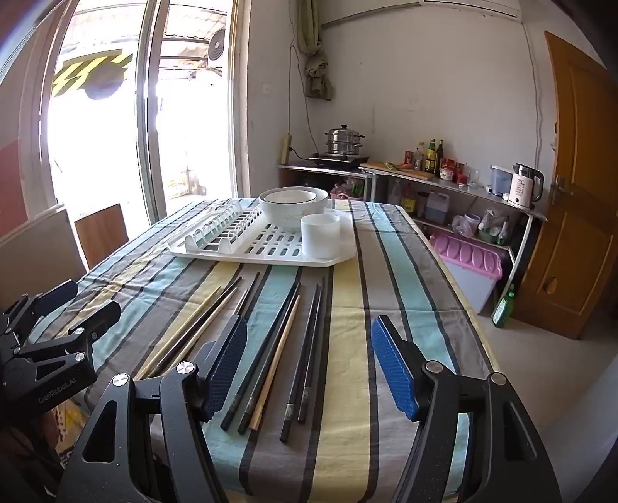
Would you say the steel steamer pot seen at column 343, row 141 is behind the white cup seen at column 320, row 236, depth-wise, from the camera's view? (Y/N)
Y.
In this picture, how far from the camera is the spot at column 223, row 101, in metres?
Approximately 1.339 metres.
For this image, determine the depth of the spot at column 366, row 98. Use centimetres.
Looks like 153.3 centimetres.
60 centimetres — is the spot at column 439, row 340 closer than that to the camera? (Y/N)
Y.
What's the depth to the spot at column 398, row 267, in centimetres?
The spot at column 398, row 267 sits about 40.7 centimetres away.
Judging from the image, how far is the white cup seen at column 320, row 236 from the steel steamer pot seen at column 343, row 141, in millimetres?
I'd say 1384 millimetres.
